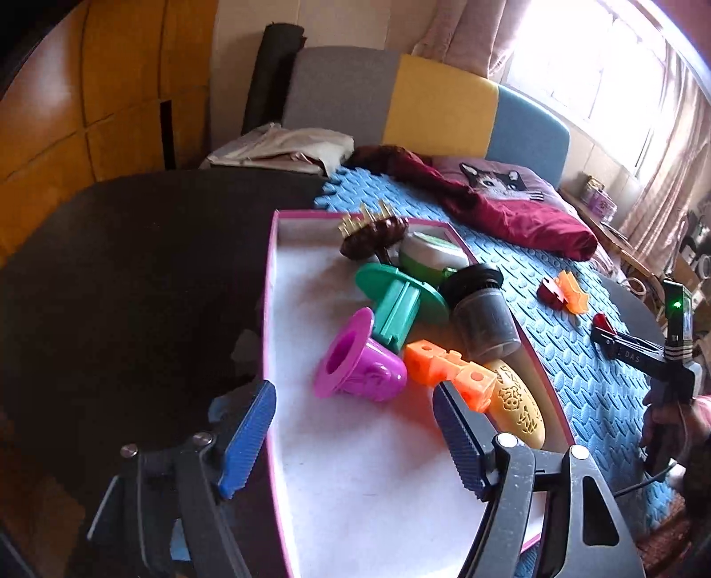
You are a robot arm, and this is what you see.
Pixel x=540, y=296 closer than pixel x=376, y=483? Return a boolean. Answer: false
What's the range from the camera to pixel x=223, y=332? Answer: 7.7 inches
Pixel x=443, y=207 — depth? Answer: 15.4 inches
